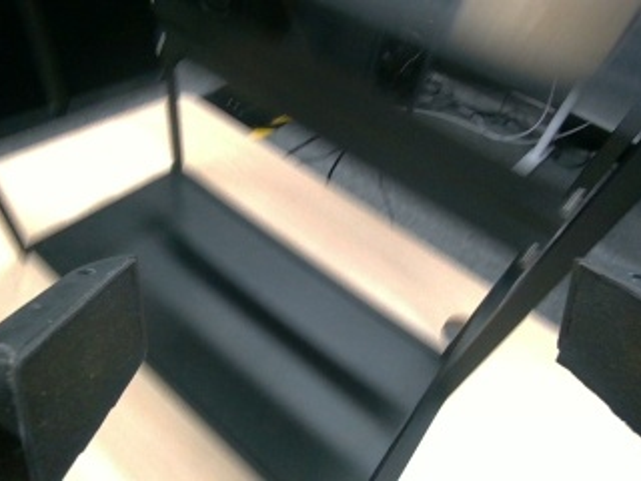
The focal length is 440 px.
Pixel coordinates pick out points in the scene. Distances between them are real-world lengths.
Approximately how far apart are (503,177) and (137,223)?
1.225 ft

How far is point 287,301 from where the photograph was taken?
1.410ft

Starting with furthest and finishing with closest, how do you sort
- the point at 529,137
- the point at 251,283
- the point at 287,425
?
the point at 529,137 > the point at 251,283 > the point at 287,425

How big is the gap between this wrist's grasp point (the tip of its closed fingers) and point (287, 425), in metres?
0.278

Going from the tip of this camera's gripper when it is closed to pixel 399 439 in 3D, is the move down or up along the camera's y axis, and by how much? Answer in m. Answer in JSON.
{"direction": "down", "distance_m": 0.155}

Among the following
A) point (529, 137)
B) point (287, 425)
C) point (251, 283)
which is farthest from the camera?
point (529, 137)

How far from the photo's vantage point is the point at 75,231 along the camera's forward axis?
439mm

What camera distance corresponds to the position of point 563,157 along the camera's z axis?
1.885 m

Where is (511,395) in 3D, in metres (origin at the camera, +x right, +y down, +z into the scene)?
(0.179, 0.146, 0.411)

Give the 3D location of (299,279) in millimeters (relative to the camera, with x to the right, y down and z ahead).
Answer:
(-22, 40, 452)

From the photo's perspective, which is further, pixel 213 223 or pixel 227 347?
pixel 213 223

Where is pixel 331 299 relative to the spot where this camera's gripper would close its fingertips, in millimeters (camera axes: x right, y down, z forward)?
(4, 53, 329)

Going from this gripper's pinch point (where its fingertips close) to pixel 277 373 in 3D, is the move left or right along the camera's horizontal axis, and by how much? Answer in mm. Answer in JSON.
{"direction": "left", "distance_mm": 44}

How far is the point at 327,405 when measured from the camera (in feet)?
1.202

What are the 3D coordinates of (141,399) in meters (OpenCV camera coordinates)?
(-0.149, 0.132, 0.357)

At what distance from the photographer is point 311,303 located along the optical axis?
0.434 m

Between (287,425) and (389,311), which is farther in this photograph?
(389,311)

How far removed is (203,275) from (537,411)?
34.1cm

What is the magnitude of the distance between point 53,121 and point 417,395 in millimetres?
395

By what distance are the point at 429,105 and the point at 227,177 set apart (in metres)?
1.862

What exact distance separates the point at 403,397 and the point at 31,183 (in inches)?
18.13

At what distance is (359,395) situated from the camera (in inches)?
14.82

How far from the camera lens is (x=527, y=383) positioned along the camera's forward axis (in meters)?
0.423

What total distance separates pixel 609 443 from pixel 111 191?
1.854ft

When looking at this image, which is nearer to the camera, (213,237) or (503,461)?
(503,461)

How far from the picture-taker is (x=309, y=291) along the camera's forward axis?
44.3 centimetres

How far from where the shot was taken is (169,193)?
0.500 m
